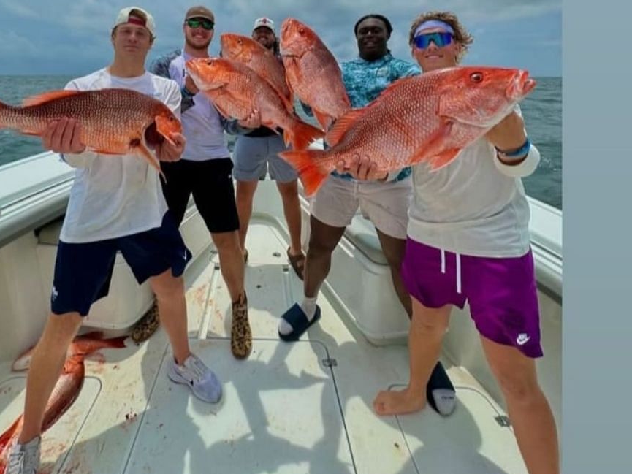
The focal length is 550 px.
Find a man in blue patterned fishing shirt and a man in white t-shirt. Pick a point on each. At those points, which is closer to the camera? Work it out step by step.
Man in blue patterned fishing shirt: at (363, 197), depth ≈ 262.6 cm
Man in white t-shirt: at (106, 231), depth ≈ 209.9 cm
Compare the depths: 209.9 < 262.6
Closer: man in white t-shirt
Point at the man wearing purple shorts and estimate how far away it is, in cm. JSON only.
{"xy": [474, 263], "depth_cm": 183.9}
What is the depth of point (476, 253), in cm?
183.1
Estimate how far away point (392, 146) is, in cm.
183.3
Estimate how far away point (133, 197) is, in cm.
212.8
